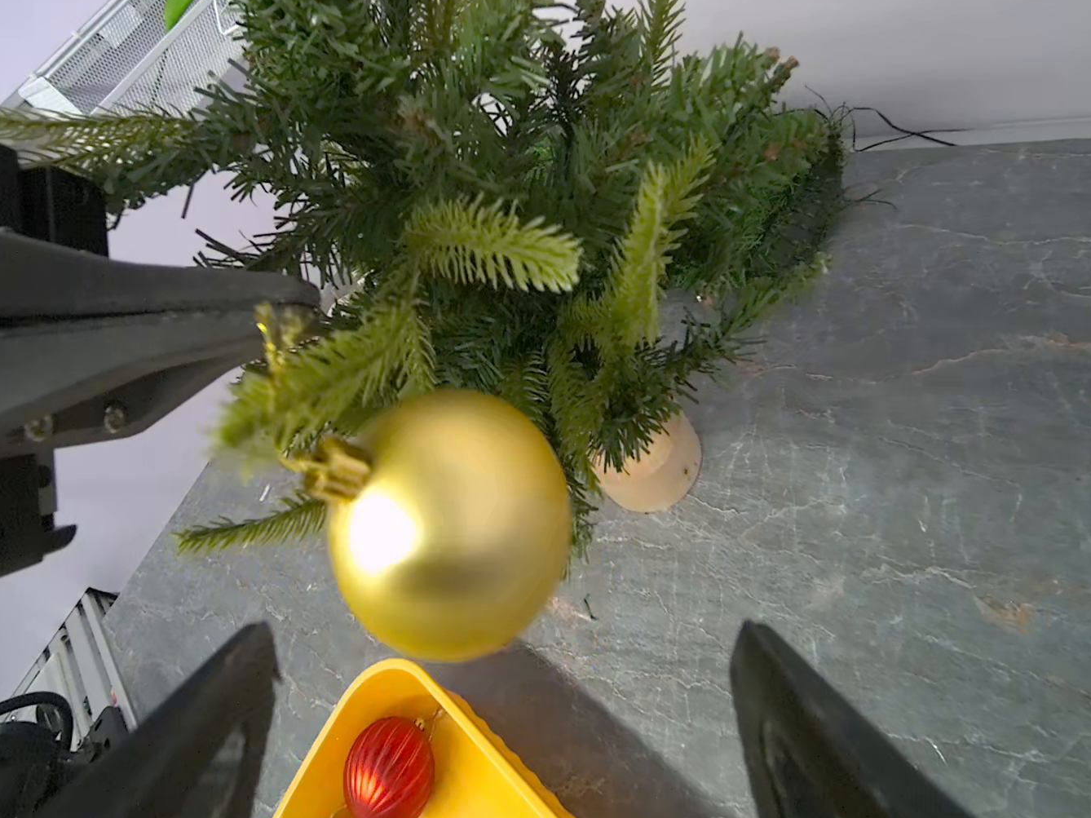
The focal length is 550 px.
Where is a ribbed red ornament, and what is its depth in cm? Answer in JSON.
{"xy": [388, 775], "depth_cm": 33.5}
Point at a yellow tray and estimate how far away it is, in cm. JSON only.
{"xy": [491, 808], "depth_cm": 33.9}
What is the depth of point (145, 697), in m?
0.559
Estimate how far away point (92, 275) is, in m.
0.103
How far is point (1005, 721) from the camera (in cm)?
24.8
